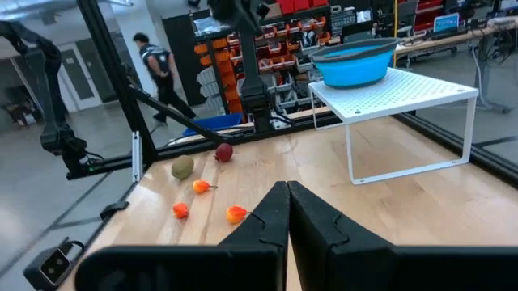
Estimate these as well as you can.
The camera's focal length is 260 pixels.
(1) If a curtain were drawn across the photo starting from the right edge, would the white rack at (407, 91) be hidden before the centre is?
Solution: Yes.
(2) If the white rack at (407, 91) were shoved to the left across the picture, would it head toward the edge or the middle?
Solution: The middle.
